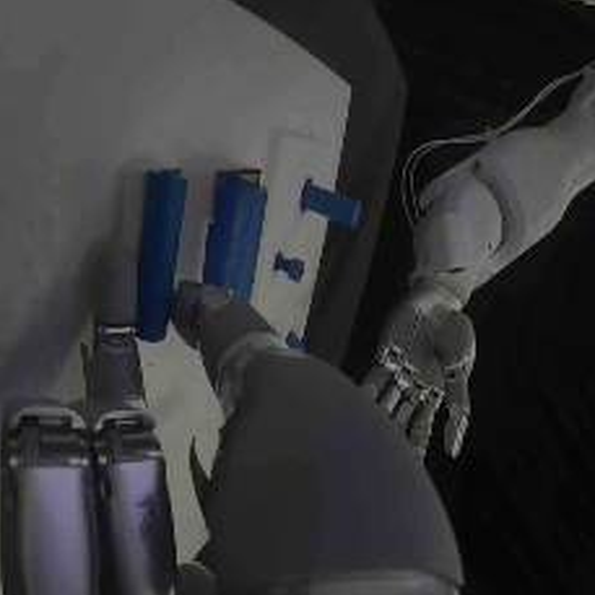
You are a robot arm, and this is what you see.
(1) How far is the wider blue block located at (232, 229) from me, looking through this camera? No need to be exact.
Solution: Approximately 16 centimeters
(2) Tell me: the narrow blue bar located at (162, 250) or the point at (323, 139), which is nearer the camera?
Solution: The narrow blue bar located at (162, 250)
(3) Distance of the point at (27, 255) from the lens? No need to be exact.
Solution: Approximately 9 centimeters
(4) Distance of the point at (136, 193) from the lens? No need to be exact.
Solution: Approximately 13 centimeters
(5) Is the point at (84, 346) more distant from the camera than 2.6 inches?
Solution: Yep
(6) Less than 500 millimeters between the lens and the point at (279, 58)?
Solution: Yep
